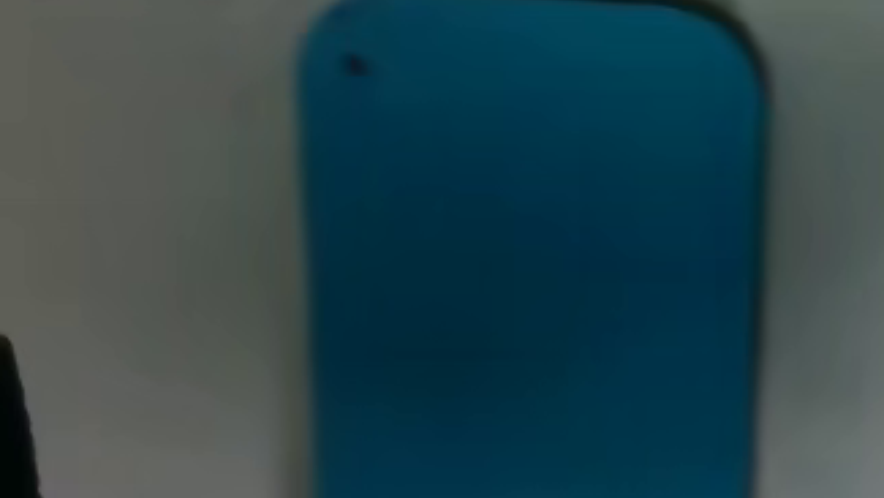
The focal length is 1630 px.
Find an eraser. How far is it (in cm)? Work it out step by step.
Position in the image: (531, 336)
Edge pixels: (311, 345), (757, 345)
Size in pixels = 757 - 311 = 446 px
Physical size ≈ 5.2 cm
Depth = focal length × physical size / size in pixels = 1630 × 5.2 / 446 = 19.0 cm
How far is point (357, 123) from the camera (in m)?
0.187
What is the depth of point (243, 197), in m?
0.196
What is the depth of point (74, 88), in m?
0.198
